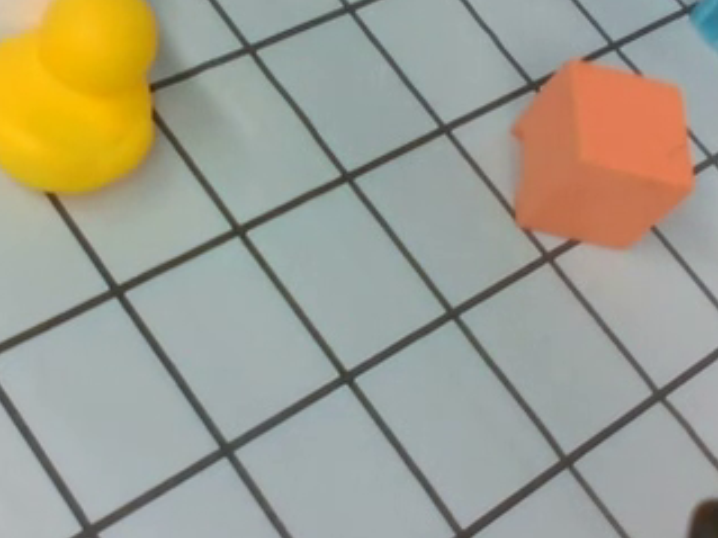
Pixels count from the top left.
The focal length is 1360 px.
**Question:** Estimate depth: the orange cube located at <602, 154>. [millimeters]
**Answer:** 368 millimeters

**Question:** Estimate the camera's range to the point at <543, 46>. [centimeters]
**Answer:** 43.3 centimeters

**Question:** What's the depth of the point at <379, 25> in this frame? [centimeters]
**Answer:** 41.1 centimeters

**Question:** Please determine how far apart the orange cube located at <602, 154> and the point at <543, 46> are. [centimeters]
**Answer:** 7.7 centimeters

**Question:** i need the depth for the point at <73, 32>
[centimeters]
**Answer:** 32.1 centimeters

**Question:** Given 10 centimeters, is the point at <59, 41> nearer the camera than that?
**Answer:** no

